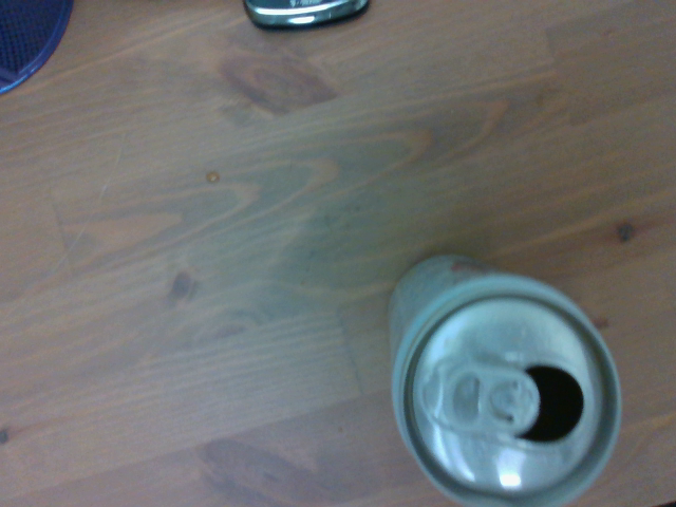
Input: Next, the distance between point [48, 352] and point [602, 112]. (in cm) Leave out the unit.
Output: 28.3
Input: From the camera, how far is point [596, 240], in cm? Leave out the unit.
Output: 29.5
Input: Tell me the depth offset from the can at [506, 397] to point [244, 101]. (in cm) Leave out the unit.
Output: 12.1
Input: From where this photo was taken, how far away is point [48, 352], in cm? Leave out the unit.
Output: 31.1
Input: What's the depth to point [602, 112], in cm? Leave out the unit.
Output: 29.4
Input: What is the distance between point [596, 240] and point [244, 101], measured point to point, in cm? Leave out the unit.
Output: 17.5
